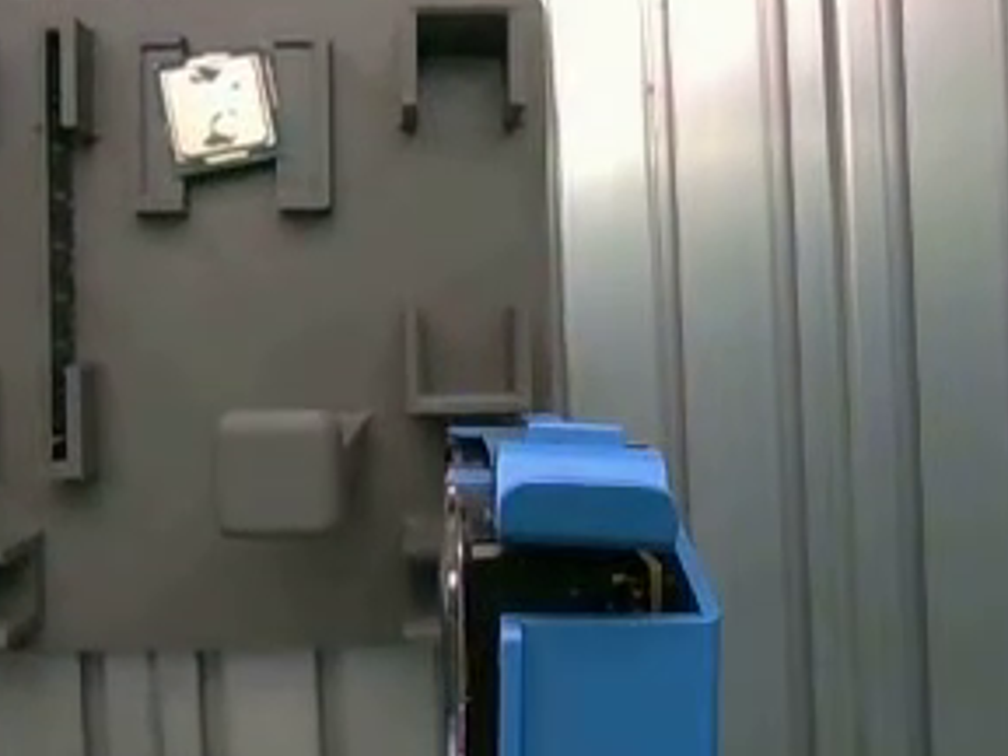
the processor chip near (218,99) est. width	0.035 m
